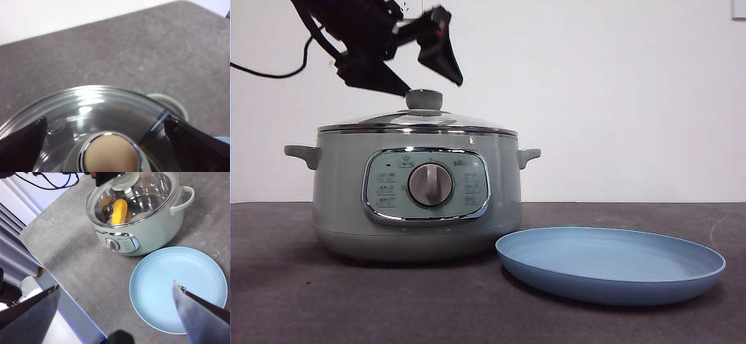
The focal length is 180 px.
left-right and up-down from the tool axis to the knob at (111, 158): 0.004m right / 0.024m down.
the knob at (111, 158) camera range: 0.131m.
